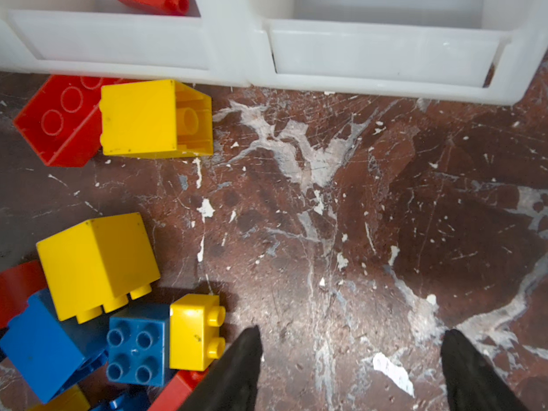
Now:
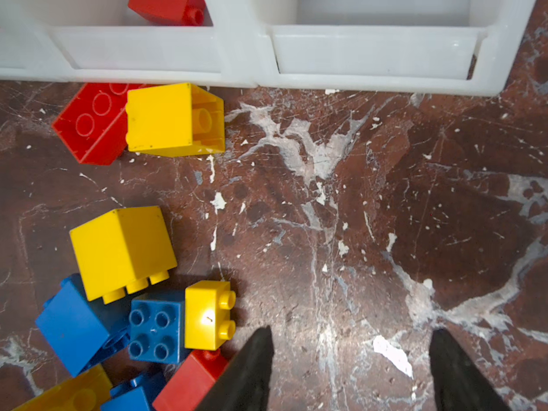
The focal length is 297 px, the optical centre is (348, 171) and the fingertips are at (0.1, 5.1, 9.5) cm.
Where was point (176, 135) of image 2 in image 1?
[158, 139]
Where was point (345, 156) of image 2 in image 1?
[345, 162]
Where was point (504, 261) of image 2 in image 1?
[511, 277]
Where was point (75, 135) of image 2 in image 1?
[41, 134]
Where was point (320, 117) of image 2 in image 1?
[318, 119]
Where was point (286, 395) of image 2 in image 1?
out of view
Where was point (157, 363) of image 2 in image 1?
[139, 385]
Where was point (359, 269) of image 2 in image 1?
[359, 283]
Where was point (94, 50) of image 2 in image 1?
[61, 39]
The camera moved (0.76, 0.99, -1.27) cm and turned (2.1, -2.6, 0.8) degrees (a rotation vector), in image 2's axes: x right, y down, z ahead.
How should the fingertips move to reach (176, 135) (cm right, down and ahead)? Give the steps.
In image 1: (158, 139)
Lens distortion: small
Corrected for the turn = (158, 139) rotated by (-2.1, 2.6, -0.8) degrees = (177, 153)
Parallax in y = 153 - 135 = 18 px
Pixels from centre = 153 - 171 = -18 px
Depth = (focal length * move down - pixels from centre * move ahead) / parallax = (297 * 0.99 - (-18) * (-1.27)) / 18 = (294.03 - 22.86) / 18 = 271.17 / 18 = 15.1 cm
Right of the camera = (x - centre x) * depth / focal length = (176 - 348) * 15.1 / 297 = -8.7 cm
Down from the camera = (y - centre y) * depth / focal length = (135 - 171) * 15.1 / 297 = -1.8 cm
From the fingertips = (right, down, depth) - fingertips = (-8.7, -1.8, 15.1) - (0.1, 5.1, 9.5) = (-8.8, -6.9, 5.6) cm
Between the fingers? no
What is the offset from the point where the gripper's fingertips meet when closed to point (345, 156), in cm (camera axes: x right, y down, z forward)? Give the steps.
In image 1: (345, 162)
Lens distortion: small
Corrected for the turn = (345, 162) rotated by (-2.1, 2.6, -0.8) degrees = (358, 173)
Parallax in y = 173 - 156 = 17 px
Pixels from centre = 173 - 171 = 2 px
Depth = (focal length * move down - pixels from centre * move ahead) / parallax = (297 * 0.99 - 2 * (-1.27)) / 17 = (294.03 - (-2.54)) / 17 = 296.57 / 17 = 17.4 cm
Right of the camera = (x - centre x) * depth / focal length = (345 - 348) * 17.4 / 297 = -0.2 cm
Down from the camera = (y - centre y) * depth / focal length = (156 - 171) * 17.4 / 297 = -0.9 cm
From the fingertips = (right, down, depth) - fingertips = (-0.2, -0.9, 17.4) - (0.1, 5.1, 9.5) = (-0.3, -6.0, 7.9) cm
Between the fingers? no
